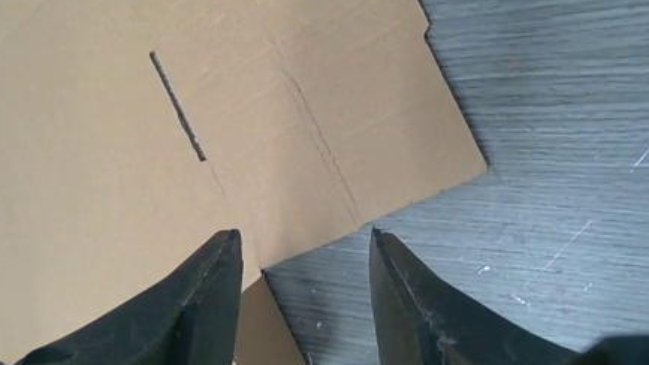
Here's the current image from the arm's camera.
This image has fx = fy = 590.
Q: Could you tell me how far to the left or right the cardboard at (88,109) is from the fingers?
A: 11.8 cm to the left, roughly.
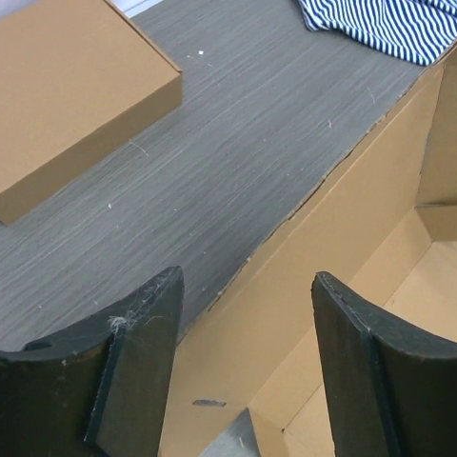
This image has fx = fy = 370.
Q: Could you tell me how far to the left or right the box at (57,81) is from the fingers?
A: 21.1 cm to the left, roughly.
